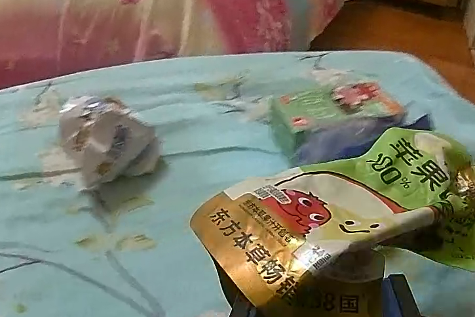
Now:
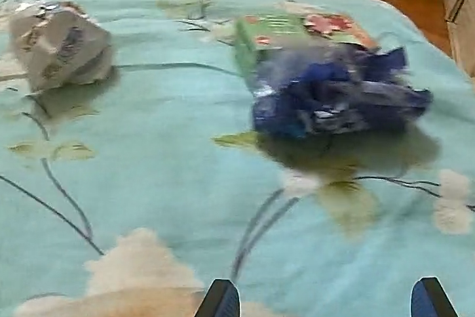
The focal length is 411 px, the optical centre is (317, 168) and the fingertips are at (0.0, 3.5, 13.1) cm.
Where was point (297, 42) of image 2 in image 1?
[331, 121]
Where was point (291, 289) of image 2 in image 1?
out of view
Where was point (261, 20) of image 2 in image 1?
[294, 99]
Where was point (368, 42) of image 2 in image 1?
[395, 109]
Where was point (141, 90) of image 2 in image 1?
[190, 178]
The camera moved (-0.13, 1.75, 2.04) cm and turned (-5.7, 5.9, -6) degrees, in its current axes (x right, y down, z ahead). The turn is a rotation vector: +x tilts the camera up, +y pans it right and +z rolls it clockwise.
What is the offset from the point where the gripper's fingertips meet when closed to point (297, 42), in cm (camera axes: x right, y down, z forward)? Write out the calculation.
In image 1: (331, 121)
Lens distortion: too large to triangulate
Depth by eye ≈ 24.8 cm
Right of the camera ≈ -1.2 cm
Down from the camera ≈ -7.8 cm
Offset = (right, down, depth) - fingertips = (-1.2, -7.8, 24.8) - (0.0, 3.5, 13.1) = (-1.2, -11.3, 11.7) cm
Is that point where the fingertips would close? no
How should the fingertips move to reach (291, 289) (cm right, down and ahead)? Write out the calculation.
In image 1: out of view, so can't triangulate
Depth by eye ≈ 15.6 cm
Right of the camera = (x - centre x) × depth / focal length = (291 - 317) × 15.6 / 411 = -1.0 cm
Down from the camera = (y - centre y) × depth / focal length = (289 - 168) × 15.6 / 411 = 4.6 cm
Offset = (right, down, depth) - fingertips = (-1.0, 4.6, 15.6) - (0.0, 3.5, 13.1) = (-1.0, 1.1, 2.5) cm
Is that point where the fingertips would close? no
